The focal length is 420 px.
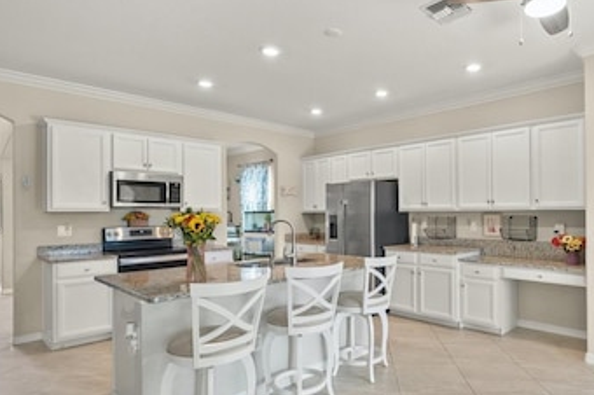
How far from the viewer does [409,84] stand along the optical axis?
177 inches

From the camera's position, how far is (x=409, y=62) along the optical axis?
382 cm

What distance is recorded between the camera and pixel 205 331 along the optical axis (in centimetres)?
270

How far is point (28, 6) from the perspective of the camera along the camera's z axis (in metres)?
3.34

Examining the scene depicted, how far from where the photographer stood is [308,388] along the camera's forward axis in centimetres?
303

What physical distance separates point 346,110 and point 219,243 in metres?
2.53

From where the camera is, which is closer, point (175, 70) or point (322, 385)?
point (322, 385)

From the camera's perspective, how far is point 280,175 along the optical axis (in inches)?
265

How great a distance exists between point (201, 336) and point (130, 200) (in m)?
3.10

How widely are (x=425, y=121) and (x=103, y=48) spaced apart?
11.9 ft

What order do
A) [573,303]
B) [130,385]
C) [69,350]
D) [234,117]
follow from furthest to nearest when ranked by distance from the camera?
[234,117] > [69,350] > [573,303] > [130,385]

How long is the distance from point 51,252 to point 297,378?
3.45 meters

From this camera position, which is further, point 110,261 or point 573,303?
point 110,261

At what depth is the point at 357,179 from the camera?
5916 mm

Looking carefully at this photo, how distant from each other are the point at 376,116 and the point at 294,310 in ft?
12.5

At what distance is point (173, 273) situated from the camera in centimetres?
328

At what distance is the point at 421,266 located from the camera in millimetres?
4758

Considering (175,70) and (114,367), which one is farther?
(175,70)

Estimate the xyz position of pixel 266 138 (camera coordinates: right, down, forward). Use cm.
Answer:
(-35, -87, 667)

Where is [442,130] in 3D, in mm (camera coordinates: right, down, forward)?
(1968, -886, 5251)

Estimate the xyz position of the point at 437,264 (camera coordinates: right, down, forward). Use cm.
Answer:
(168, 79, 459)

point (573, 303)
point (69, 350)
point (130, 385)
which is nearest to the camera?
point (130, 385)

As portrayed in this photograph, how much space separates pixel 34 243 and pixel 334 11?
399 cm
